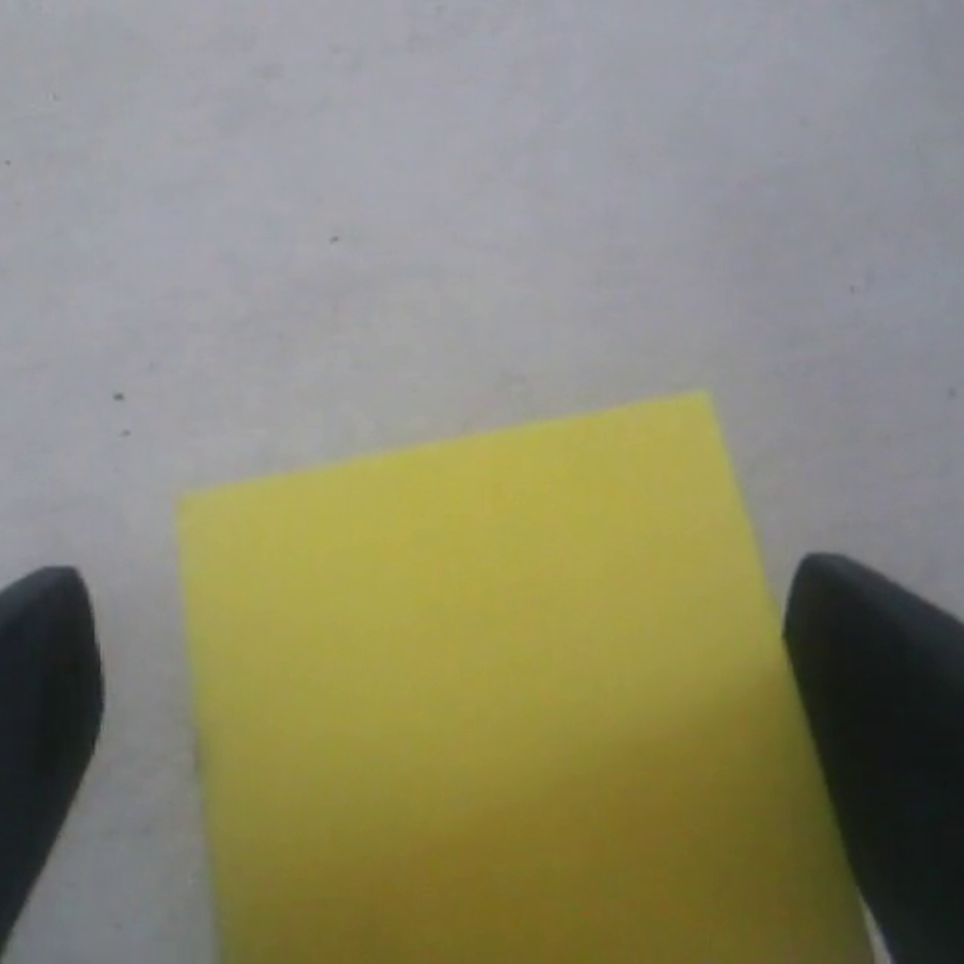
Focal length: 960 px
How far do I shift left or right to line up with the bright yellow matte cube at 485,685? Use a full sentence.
The side offset from the fingertips to the bright yellow matte cube at 485,685 works out to 0.6 cm to the right.
